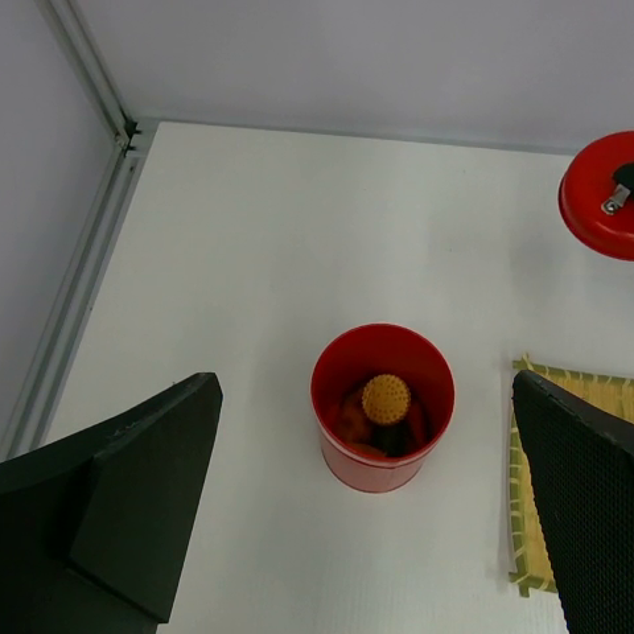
width across the yellow dotted slice at x=386, y=399 (centimetres): 4
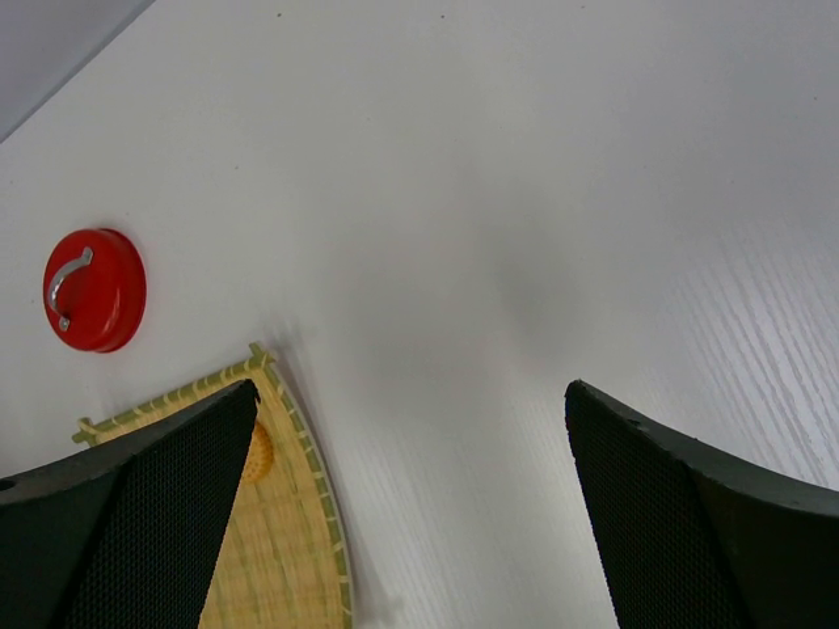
width across the red lid at x=95, y=275 (centimetres): 8
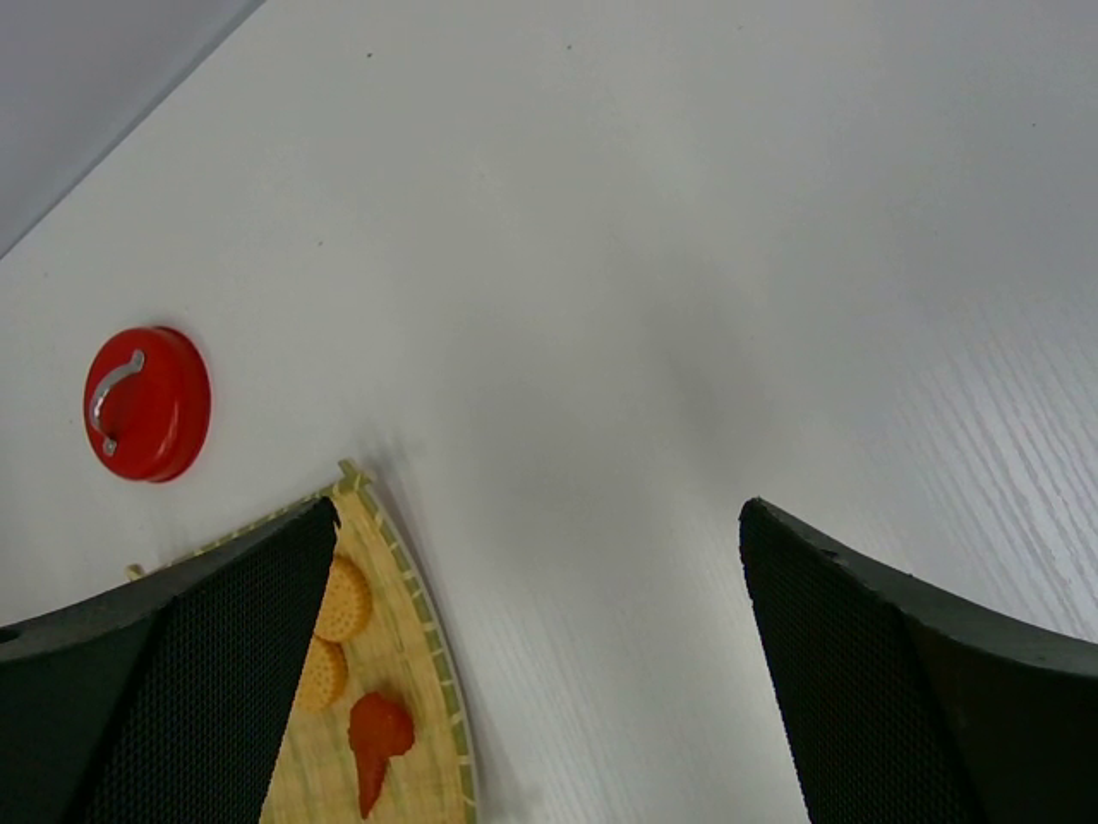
width across the lid at x=146, y=390 (centimetres): 8
